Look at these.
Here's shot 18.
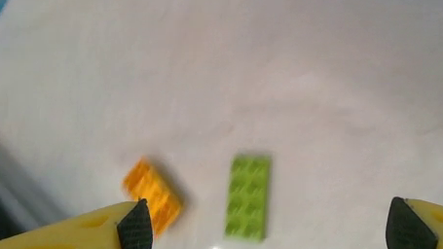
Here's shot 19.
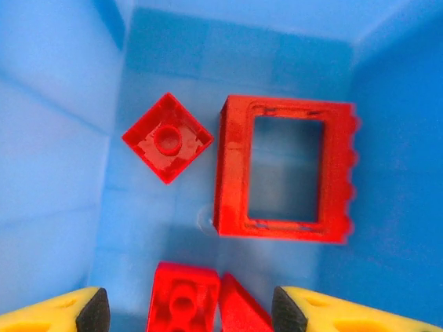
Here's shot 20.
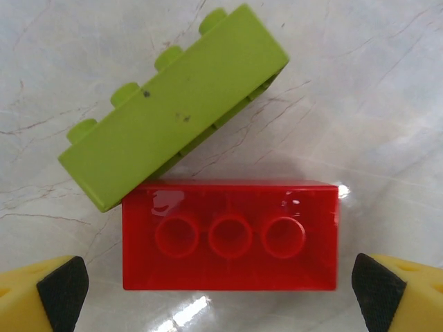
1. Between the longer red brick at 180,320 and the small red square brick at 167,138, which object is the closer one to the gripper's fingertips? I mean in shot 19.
The longer red brick.
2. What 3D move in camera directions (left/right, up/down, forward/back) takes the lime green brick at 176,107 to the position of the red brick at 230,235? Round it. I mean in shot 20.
1 cm right, then 4 cm down, then 1 cm forward.
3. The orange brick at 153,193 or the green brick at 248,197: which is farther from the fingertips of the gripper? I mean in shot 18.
The orange brick.
